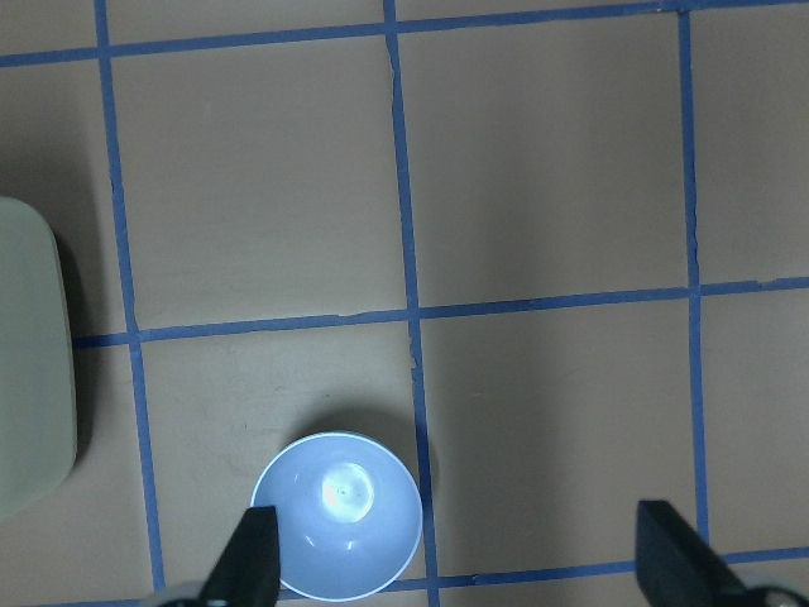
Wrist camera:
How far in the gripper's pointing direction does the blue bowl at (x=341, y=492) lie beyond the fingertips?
I'd say 33.6 centimetres.
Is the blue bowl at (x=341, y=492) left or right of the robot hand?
Left, no doubt.
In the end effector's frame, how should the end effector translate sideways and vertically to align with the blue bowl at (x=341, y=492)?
It's 7.3 centimetres left and 14.4 centimetres down.
